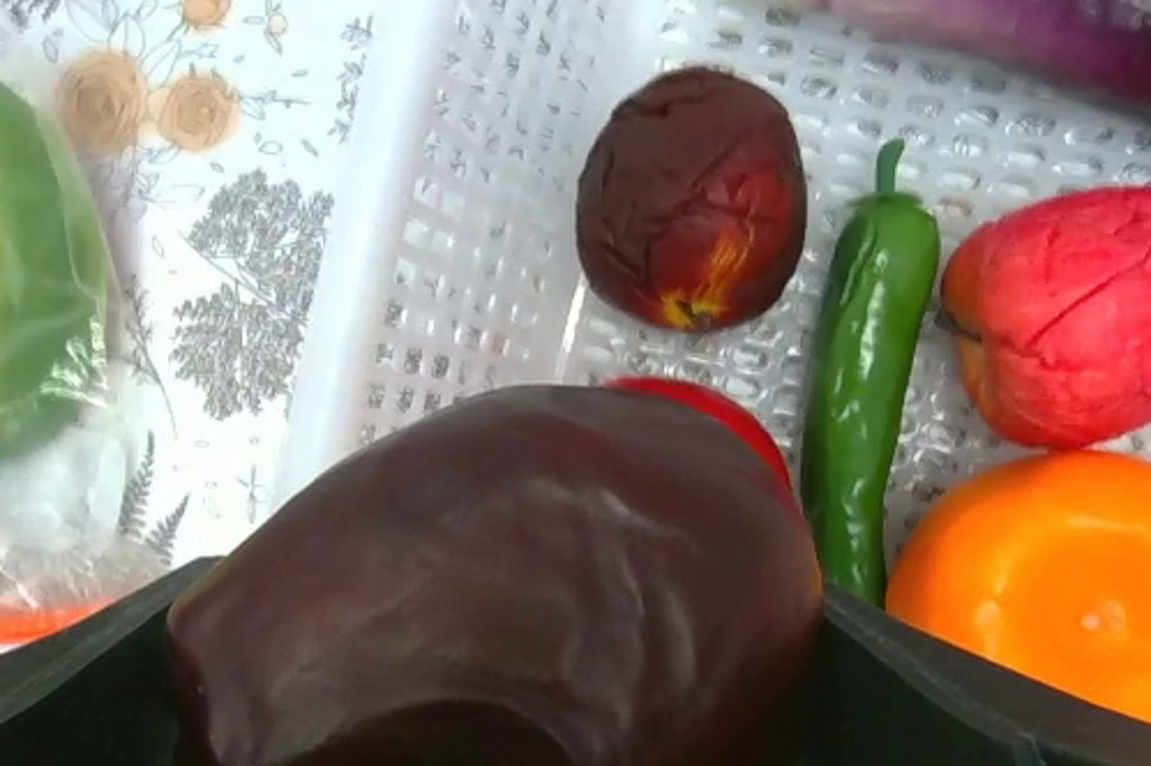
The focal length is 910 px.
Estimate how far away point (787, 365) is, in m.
0.29
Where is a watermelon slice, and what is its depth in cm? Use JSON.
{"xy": [19, 363], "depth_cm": 31.0}
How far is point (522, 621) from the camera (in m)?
0.09
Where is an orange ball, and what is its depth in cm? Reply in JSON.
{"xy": [1080, 571], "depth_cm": 21.8}
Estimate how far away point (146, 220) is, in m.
0.34
